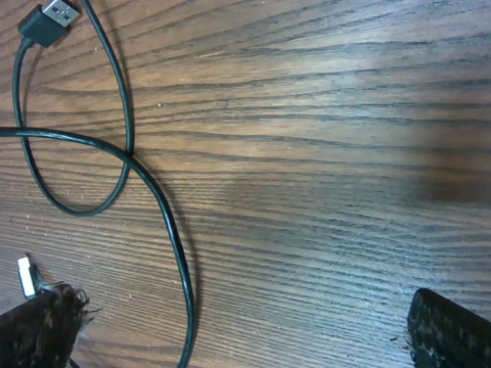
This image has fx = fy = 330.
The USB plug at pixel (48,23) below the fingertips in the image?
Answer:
No.
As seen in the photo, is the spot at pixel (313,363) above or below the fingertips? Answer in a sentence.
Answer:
The spot at pixel (313,363) appears below the fingertips in the photo.
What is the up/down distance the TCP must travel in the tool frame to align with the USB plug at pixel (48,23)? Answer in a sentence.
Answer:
Offset is 7.6 centimetres up.
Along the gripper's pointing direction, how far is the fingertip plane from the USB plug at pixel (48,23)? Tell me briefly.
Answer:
Approx. 11.3 centimetres.
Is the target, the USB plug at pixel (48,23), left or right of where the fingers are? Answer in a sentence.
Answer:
Pretty sure it's left.
